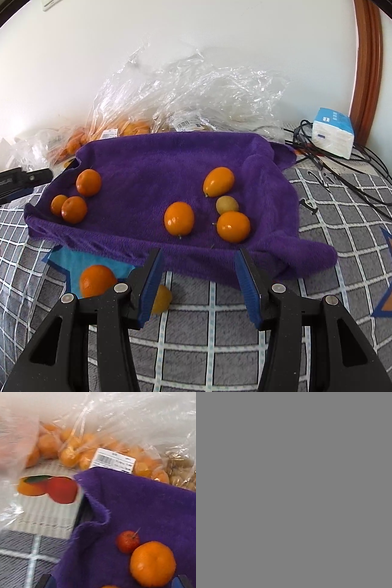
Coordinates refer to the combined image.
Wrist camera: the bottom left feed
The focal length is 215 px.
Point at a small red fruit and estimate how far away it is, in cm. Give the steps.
Pixel: (127, 541)
Endpoints: (118, 550), (136, 533)
Size in the image = √((136 - 118)² + (550 - 533)²) = 25 px
Real size ≈ 2.5 cm
Distance = focal length · real size / size in the image = 215 · 2.5 / 25 = 21.5 cm
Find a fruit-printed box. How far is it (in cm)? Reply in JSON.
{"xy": [47, 497], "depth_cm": 25.7}
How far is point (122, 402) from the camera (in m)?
0.28
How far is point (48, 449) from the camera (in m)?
0.30
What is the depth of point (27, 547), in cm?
19.5
